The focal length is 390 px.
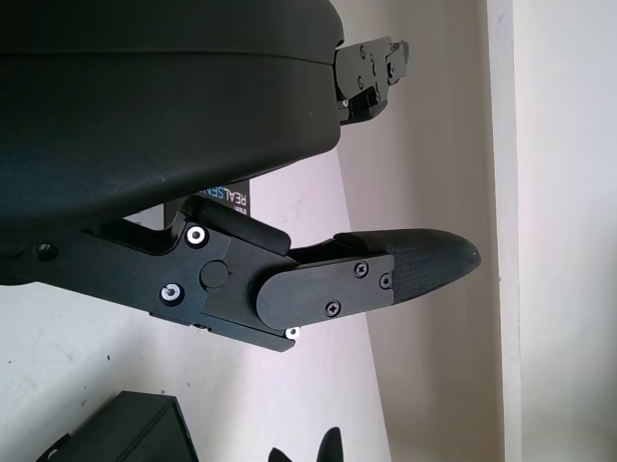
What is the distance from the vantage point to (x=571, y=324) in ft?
1.641

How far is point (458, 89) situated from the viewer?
0.450 metres

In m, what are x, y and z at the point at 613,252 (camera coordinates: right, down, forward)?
(0.355, 0.025, 0.457)

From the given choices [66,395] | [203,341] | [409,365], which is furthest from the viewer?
[409,365]

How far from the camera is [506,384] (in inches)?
19.34

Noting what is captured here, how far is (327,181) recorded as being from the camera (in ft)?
1.521

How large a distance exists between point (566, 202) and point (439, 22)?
25.3cm

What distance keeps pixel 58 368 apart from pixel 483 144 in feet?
1.498

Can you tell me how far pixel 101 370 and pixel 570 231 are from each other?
502 millimetres

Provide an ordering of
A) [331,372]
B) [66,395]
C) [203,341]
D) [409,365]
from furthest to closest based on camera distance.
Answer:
[409,365], [331,372], [203,341], [66,395]

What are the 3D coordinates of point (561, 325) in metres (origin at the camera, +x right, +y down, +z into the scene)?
(0.325, 0.122, 0.505)

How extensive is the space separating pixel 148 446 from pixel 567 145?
0.488 metres

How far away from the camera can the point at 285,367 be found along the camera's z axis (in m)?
0.316

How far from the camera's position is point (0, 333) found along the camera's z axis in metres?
0.131

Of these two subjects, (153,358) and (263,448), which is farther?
(263,448)

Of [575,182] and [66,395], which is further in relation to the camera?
[575,182]

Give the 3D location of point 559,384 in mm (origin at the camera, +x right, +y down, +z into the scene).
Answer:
(339, 208, 532)

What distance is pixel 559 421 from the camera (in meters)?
0.549

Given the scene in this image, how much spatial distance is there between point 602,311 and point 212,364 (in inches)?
19.21

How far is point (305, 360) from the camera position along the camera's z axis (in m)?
0.352

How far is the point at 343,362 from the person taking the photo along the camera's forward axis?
0.441 metres

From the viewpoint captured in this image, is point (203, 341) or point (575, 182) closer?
point (203, 341)
